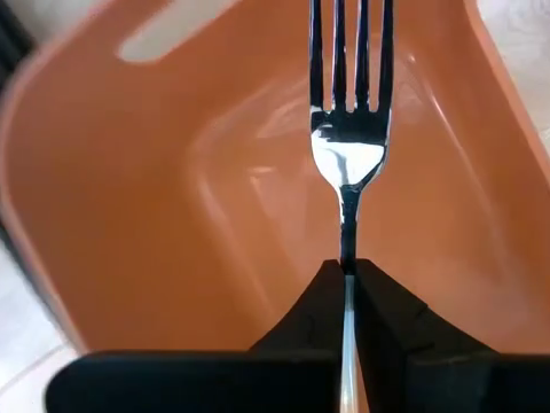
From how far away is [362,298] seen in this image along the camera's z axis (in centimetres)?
8.2

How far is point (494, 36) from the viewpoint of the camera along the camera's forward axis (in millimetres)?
135

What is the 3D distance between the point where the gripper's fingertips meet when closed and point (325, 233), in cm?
6.2

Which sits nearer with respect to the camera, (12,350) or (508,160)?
(508,160)

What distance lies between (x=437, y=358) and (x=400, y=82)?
0.12m

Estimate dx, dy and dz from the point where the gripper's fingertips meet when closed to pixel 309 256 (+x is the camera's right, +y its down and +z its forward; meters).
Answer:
(-0.004, 0.003, 0.066)

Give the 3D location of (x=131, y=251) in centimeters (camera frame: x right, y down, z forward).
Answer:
(-5.5, 1.8, 14.9)

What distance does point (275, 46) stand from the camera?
0.507ft

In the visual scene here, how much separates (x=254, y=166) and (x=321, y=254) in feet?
0.17

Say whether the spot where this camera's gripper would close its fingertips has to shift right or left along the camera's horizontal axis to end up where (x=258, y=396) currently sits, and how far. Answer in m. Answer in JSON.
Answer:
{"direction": "left", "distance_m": 0.022}

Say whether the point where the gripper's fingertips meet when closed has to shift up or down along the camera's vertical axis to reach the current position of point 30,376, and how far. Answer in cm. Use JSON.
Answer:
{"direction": "down", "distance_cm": 8.9}

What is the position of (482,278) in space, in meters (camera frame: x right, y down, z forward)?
(0.088, 0.030, 0.148)

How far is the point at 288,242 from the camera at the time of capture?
176 mm

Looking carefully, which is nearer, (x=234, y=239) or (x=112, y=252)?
(x=112, y=252)

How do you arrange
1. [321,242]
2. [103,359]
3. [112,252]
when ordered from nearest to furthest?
[103,359] < [112,252] < [321,242]

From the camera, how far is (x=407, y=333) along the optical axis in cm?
6.1

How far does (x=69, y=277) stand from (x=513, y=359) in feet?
0.42

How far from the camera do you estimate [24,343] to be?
0.25 metres

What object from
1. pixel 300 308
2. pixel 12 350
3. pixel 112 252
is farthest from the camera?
pixel 12 350

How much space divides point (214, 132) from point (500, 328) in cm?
15.3

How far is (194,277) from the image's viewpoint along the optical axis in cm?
16.8

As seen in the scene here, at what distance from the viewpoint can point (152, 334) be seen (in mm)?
141

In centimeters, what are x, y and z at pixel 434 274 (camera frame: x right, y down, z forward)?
(7.0, 3.0, 15.5)

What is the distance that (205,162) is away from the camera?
0.18m

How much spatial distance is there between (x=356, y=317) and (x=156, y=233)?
10.3cm
